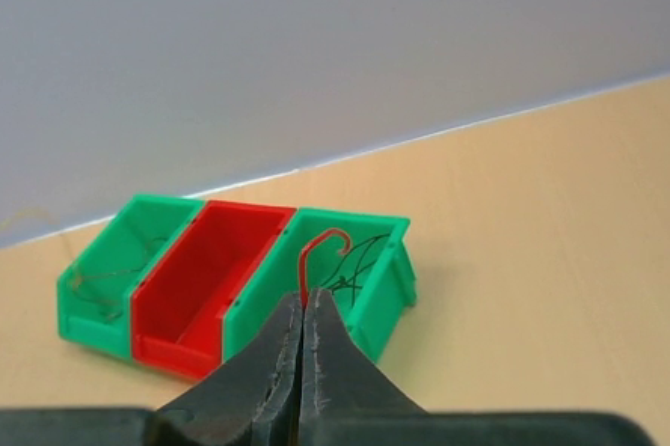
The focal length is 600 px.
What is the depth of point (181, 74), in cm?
70.4
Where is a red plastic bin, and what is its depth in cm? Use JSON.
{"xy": [183, 299], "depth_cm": 61.3}
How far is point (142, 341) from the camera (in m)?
0.564
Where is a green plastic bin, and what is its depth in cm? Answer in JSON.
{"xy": [95, 288], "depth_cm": 66.2}
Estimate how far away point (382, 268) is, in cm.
48.3
